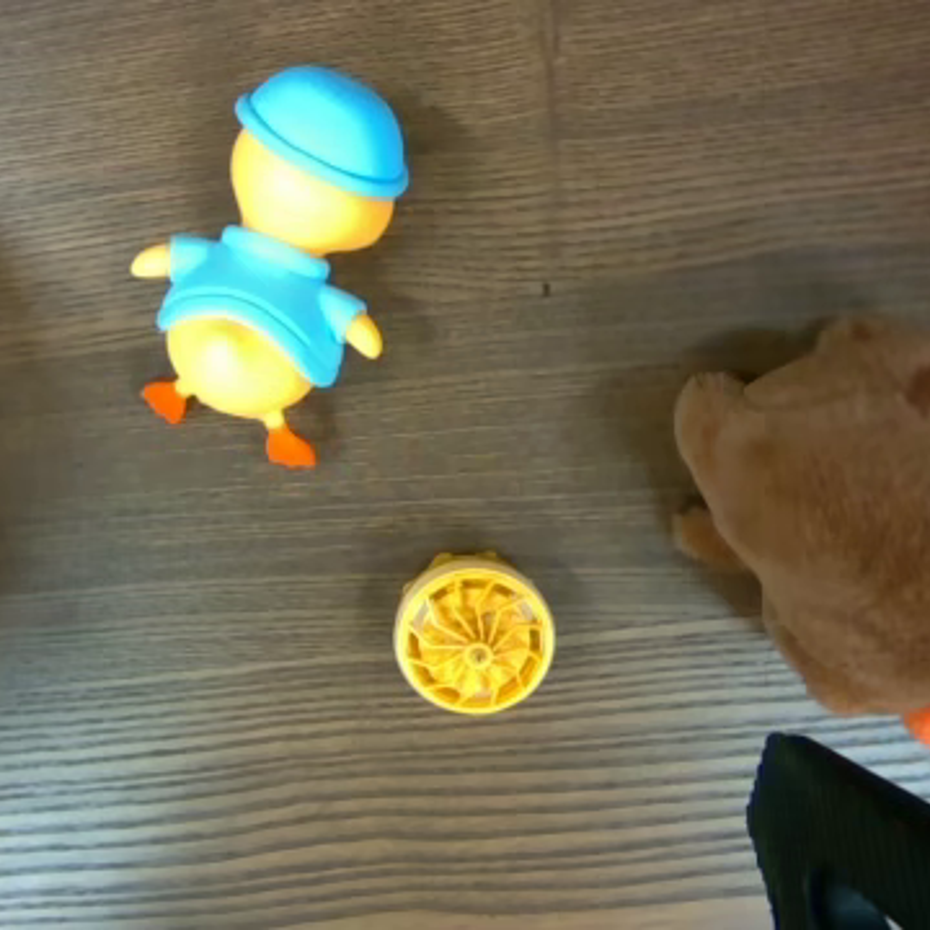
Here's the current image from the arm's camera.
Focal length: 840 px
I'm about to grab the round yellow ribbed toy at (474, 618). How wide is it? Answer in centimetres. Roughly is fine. 5 centimetres
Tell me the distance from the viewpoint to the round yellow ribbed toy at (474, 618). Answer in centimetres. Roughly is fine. 27 centimetres
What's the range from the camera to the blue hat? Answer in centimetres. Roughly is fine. 23 centimetres
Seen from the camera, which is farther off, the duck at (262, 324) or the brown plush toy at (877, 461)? The duck
